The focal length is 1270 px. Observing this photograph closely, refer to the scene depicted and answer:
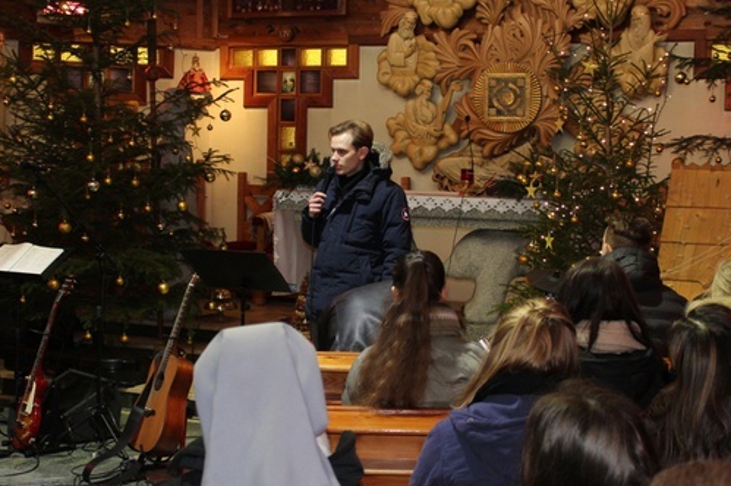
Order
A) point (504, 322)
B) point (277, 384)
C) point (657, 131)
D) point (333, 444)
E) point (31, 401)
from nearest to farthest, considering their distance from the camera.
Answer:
point (277, 384) → point (504, 322) → point (333, 444) → point (31, 401) → point (657, 131)

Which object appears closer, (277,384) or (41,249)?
(277,384)

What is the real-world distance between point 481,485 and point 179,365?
3776 mm

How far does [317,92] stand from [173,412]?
20.6 ft

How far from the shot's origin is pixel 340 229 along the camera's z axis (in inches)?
274

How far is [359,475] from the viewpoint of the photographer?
246 centimetres

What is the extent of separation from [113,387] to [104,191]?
2.02 metres

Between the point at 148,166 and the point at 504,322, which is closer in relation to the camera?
the point at 504,322

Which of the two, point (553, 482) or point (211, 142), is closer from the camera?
point (553, 482)

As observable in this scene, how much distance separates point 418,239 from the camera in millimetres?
11170

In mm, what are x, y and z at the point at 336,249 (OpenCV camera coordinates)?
(-160, 36, 6949)

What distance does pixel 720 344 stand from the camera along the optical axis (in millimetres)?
3474

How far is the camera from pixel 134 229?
33.2 feet

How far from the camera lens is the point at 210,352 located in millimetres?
2296

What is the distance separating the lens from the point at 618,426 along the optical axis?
2.45 metres

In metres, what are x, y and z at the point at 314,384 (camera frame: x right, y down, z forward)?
(-0.09, 0.25, 2.31)

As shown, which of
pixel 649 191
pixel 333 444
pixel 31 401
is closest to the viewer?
pixel 333 444

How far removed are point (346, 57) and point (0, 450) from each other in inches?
249

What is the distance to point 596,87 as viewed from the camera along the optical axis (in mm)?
9645

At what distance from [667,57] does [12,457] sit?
6443 mm

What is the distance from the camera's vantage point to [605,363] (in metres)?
4.51

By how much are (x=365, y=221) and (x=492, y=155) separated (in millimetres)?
5570

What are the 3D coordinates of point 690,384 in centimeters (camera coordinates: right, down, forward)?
(89, 39, 349)
